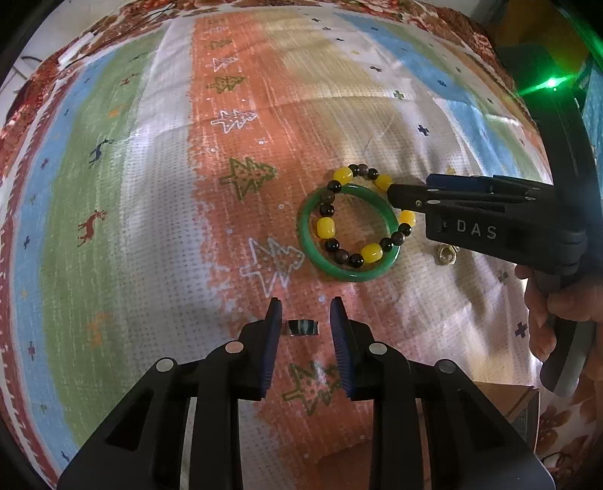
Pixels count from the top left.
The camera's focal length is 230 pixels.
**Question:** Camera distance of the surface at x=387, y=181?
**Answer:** 16.9 cm.

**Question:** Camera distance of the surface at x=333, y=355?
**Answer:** 13.2 cm.

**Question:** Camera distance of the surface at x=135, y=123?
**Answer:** 16.3 cm.

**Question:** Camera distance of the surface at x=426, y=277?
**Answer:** 15.6 cm.

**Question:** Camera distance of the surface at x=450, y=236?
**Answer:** 9.3 cm.

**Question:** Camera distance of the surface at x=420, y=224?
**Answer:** 17.0 cm.

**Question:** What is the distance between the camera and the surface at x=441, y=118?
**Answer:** 21.6 cm.

